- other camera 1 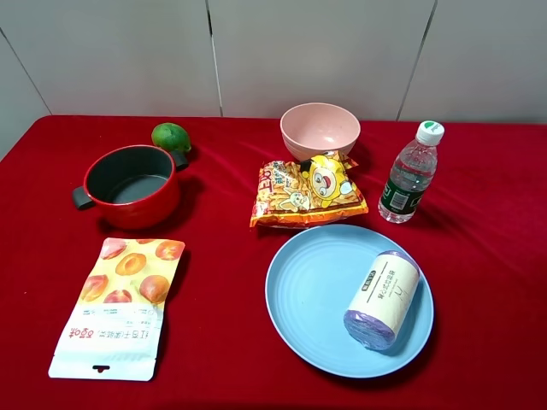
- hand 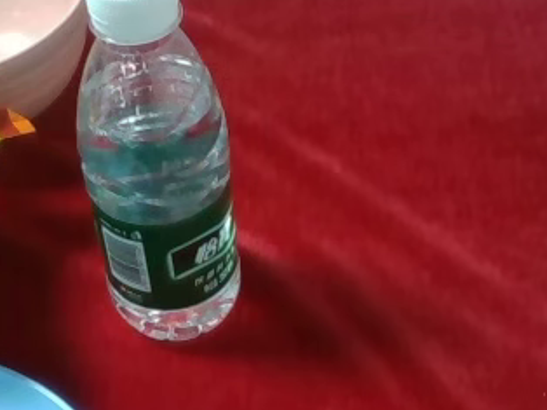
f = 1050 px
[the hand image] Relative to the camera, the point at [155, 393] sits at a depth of 0.426m.
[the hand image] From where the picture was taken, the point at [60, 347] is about 0.447m away.
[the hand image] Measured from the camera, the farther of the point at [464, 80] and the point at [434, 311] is the point at [464, 80].
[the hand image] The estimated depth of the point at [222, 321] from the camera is 0.450m.
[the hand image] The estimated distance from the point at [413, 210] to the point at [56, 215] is 0.170m.
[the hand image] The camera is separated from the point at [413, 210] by 0.491m.
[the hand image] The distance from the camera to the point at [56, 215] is 0.506m.
